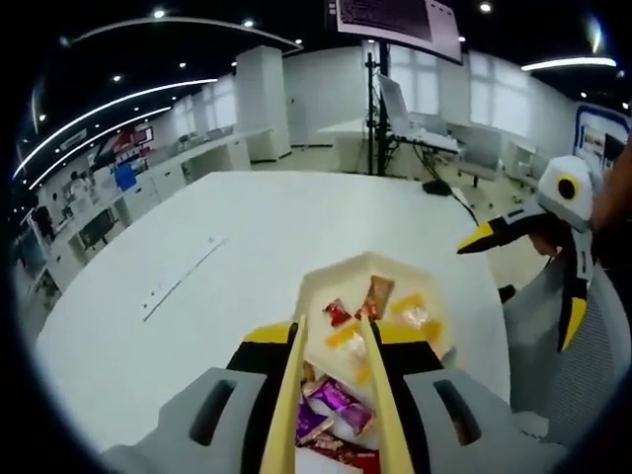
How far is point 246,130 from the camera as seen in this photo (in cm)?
362.8

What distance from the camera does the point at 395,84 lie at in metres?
0.74

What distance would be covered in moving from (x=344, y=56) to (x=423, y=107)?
1.97 m

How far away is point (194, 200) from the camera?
2.221 ft

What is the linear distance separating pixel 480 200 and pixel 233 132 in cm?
487.7

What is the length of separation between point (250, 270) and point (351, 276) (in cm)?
18.4

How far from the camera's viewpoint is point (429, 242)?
1.294 feet

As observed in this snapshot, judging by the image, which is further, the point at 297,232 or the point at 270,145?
the point at 270,145

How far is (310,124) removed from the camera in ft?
13.91

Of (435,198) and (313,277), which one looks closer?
(313,277)

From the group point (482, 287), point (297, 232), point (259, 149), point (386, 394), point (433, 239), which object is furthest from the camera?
point (259, 149)

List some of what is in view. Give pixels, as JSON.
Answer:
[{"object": "blue-framed board", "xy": [602, 138]}, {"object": "hanging screen", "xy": [398, 22]}]

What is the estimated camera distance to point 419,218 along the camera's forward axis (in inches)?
18.58

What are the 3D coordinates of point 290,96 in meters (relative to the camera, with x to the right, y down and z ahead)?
(-0.933, -3.150, 3.965)

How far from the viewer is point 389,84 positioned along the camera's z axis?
682mm

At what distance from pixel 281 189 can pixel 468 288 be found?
60.4cm

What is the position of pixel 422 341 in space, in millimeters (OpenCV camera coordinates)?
(40, 48, 78)

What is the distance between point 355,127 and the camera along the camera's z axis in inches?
83.39
